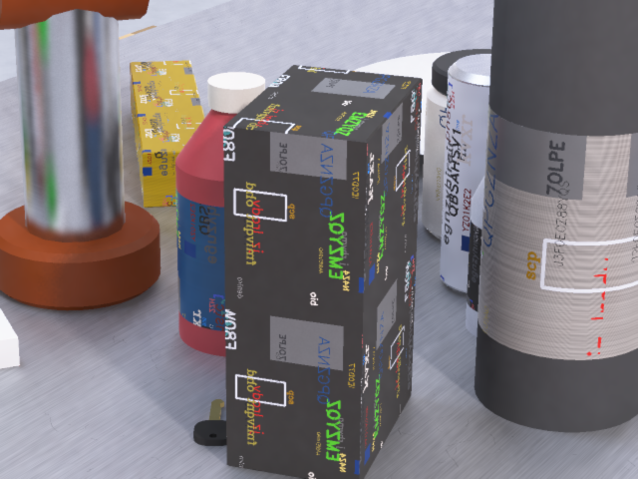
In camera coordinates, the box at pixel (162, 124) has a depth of 116.6 cm.
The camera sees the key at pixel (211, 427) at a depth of 84.9 cm.
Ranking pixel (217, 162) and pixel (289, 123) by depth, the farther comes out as pixel (217, 162).
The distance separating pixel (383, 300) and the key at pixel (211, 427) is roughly 11.4 cm.
